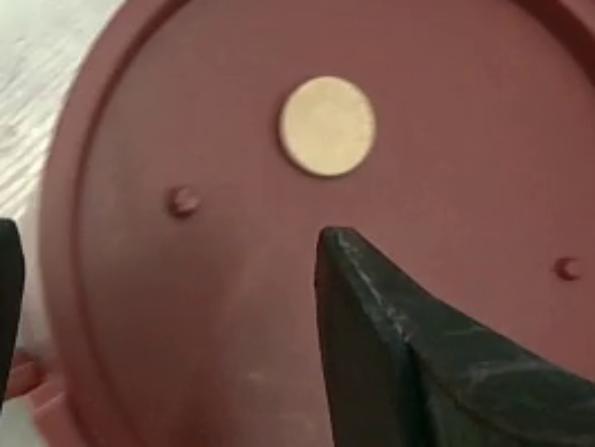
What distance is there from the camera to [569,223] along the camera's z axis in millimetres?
203

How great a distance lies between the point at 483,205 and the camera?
196 millimetres

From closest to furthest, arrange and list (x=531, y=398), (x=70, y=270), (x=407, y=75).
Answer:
(x=531, y=398)
(x=70, y=270)
(x=407, y=75)

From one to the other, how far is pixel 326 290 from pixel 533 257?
78mm

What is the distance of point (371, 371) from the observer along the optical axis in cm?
10.4

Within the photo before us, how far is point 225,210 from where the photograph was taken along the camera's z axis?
174 mm

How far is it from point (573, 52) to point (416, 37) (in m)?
0.040

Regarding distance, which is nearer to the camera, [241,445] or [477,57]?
[241,445]

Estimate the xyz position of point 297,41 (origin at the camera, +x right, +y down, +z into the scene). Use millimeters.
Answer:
(0, -38, 184)

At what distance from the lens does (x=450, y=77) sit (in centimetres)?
19.6

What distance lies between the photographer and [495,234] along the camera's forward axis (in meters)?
0.196

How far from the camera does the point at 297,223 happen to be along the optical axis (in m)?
0.180

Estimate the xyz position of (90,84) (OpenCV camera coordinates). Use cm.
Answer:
(-3.9, -2.7, 16.4)

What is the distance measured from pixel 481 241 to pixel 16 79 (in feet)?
0.574

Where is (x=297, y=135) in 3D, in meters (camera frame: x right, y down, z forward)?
(0.000, -0.018, 0.181)

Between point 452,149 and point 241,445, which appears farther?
point 452,149

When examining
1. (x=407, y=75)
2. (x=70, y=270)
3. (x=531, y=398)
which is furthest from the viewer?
(x=407, y=75)

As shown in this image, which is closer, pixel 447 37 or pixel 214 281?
pixel 214 281

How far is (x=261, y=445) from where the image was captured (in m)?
0.174

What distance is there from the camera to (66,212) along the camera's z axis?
0.160 m

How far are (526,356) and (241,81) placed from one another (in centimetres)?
10.0

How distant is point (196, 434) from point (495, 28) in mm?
110

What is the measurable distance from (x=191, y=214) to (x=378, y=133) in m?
0.044
